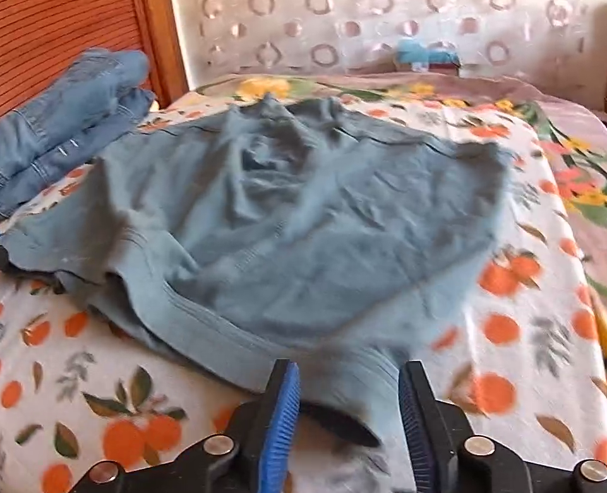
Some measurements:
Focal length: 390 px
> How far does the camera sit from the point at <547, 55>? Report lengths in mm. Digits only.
1545
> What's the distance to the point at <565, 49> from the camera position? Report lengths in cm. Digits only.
148.1
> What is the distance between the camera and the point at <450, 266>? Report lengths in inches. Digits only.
8.0
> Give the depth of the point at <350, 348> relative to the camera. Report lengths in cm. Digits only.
15.4
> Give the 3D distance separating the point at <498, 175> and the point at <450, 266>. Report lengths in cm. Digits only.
11.5
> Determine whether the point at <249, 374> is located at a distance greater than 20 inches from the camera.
no
